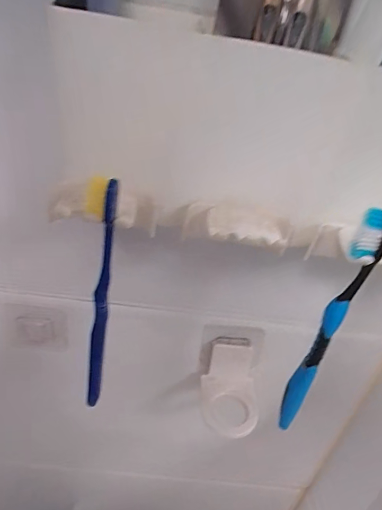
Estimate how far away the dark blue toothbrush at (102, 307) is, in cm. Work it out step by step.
Edge pixels: (111, 179), (92, 406)
Physical span across the view: about 14.0 cm
Apparent span = sqrt((111 - 92)^2 + (406 - 179)^2) = 228 px
Focal length: about 400 px
Distance from the camera = focal length * physical span / apparent span = 400 * 14.0 / 228 = 24.6 cm
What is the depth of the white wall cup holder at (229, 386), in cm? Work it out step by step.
Edge pixels: (224, 338), (232, 438)
Physical span across the view: about 9.5 cm
Apparent span = sqrt((232 - 224)^2 + (438 - 338)^2) = 100 px
Distance from the camera = focal length * physical span / apparent span = 400 * 9.5 / 100 = 38.0 cm
